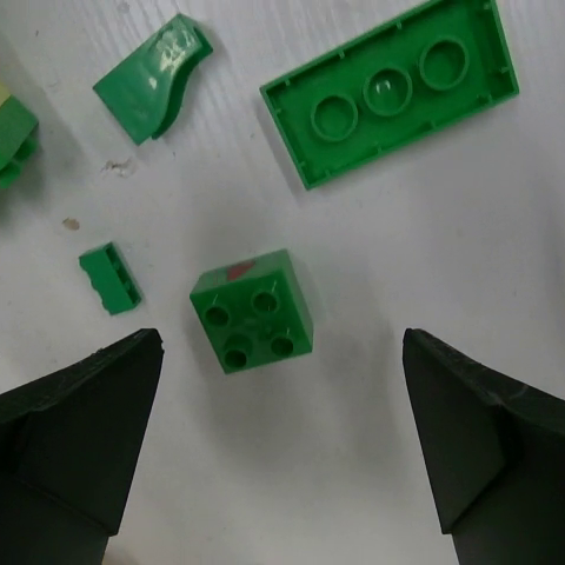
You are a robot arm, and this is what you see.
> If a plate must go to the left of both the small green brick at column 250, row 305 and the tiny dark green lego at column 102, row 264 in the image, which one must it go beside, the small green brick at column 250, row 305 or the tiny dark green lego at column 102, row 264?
The tiny dark green lego
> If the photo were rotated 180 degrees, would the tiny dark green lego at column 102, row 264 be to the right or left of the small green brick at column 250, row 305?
Right
